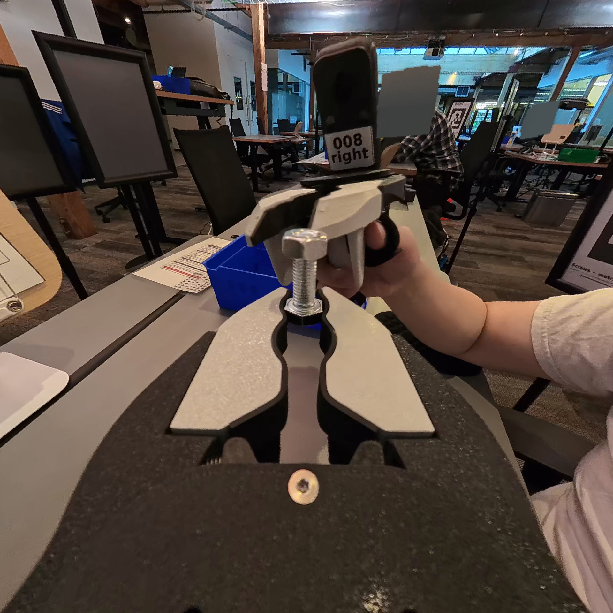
**Which is at a greater distance from the camera, the silver bolt @ [303, 265] or the grey table @ [99, 331]?
1) the grey table 2) the silver bolt**
1)

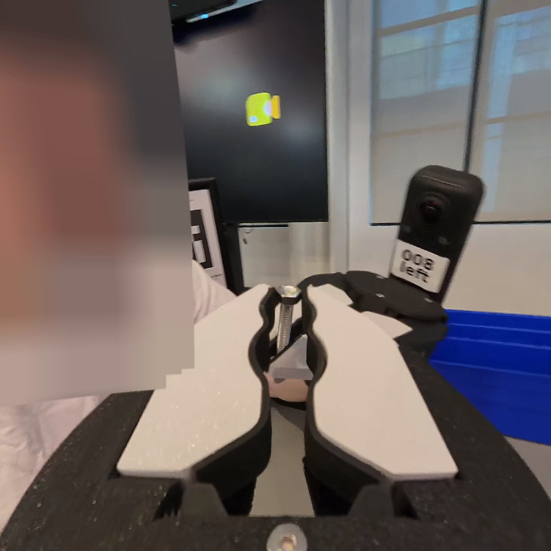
**Which is at a greater distance from the camera, the dark screen @ [258, 159] or the spot at [390, 197]?
1) the spot at [390, 197] 2) the dark screen @ [258, 159]**
1)

